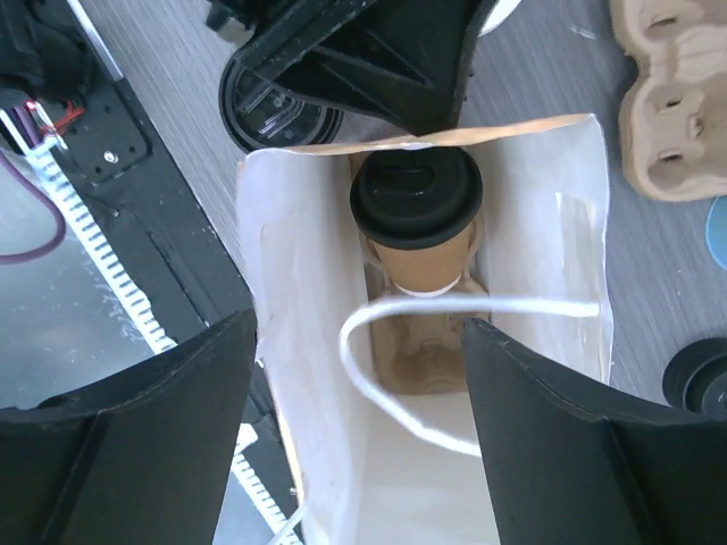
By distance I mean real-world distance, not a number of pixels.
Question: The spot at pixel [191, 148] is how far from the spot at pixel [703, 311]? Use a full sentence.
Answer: The spot at pixel [703, 311] and the spot at pixel [191, 148] sit about 514 mm from each other.

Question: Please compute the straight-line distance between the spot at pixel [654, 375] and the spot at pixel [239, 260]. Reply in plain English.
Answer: Straight-line distance, the spot at pixel [654, 375] to the spot at pixel [239, 260]: 432 mm.

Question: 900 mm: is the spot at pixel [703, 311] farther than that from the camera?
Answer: no

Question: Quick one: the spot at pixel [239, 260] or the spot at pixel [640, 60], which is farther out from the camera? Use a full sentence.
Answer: Between the spot at pixel [640, 60] and the spot at pixel [239, 260], the object deeper in the scene is the spot at pixel [239, 260].

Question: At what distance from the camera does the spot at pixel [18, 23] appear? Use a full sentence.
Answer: The spot at pixel [18, 23] appears at a camera distance of 302 mm.

